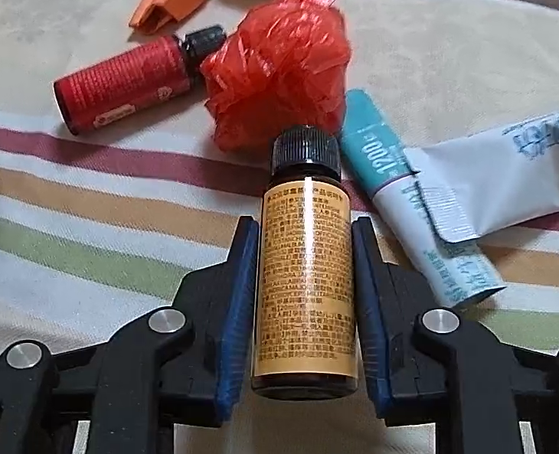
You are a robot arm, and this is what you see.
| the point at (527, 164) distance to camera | 128 mm |
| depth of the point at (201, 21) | 208 mm |
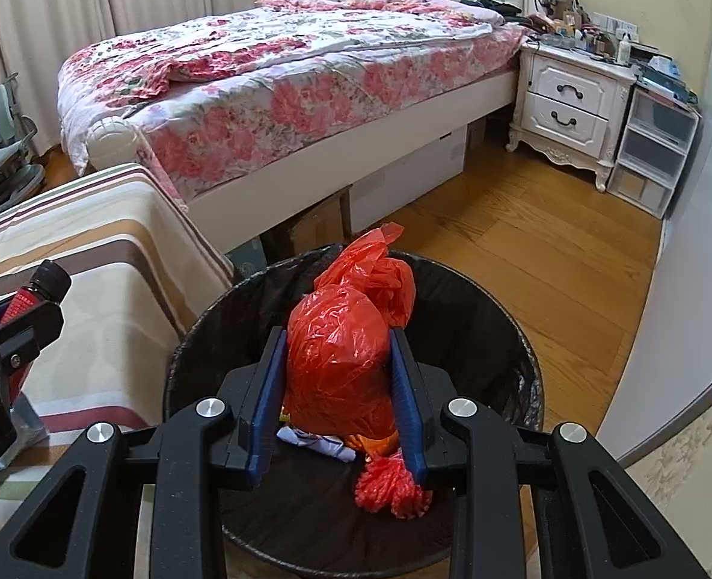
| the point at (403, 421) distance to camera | 87 mm |
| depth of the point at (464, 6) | 1191 mm |
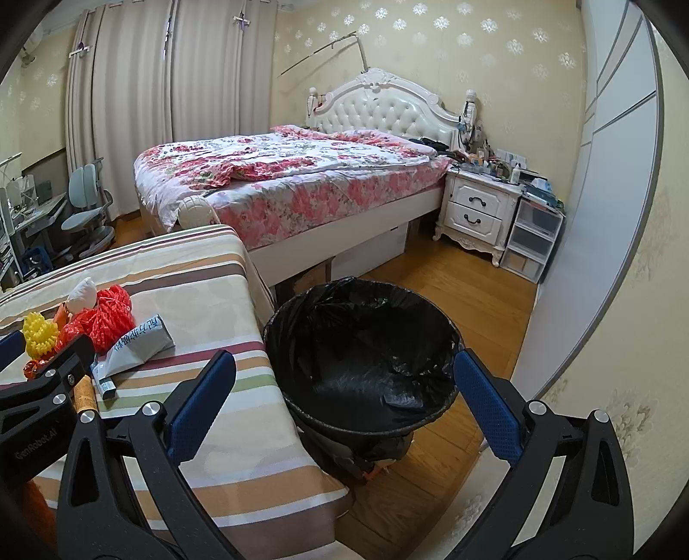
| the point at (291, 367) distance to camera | 376 mm |
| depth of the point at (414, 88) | 1785 mm |
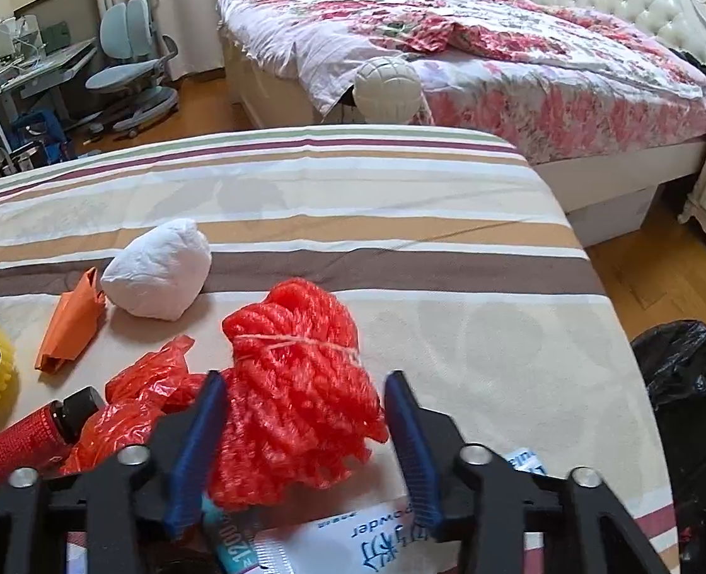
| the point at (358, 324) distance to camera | 177 mm |
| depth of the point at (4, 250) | 220 mm |
